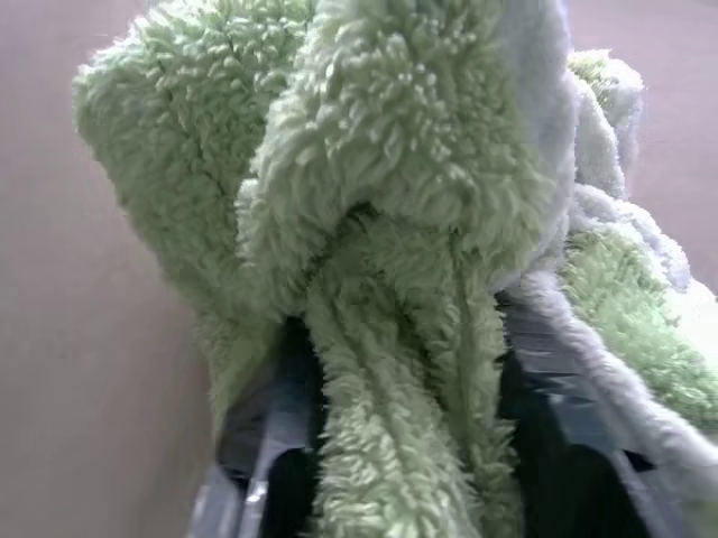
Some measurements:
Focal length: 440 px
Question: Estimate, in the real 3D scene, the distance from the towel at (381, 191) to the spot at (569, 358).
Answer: approximately 3.7 centimeters

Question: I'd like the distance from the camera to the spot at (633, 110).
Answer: approximately 11.9 centimeters

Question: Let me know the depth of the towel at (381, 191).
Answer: approximately 6.2 centimeters

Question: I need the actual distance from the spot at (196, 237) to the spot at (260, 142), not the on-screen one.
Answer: approximately 2.1 centimeters

